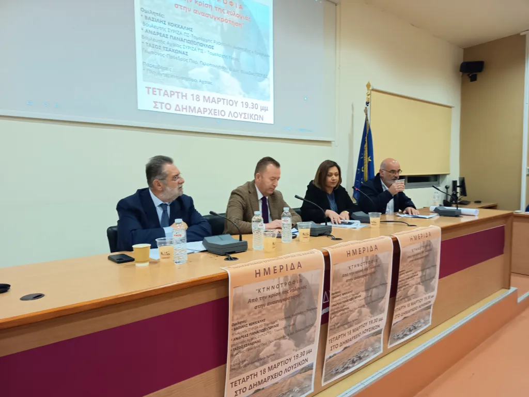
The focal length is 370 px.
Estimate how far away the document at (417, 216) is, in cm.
337.2
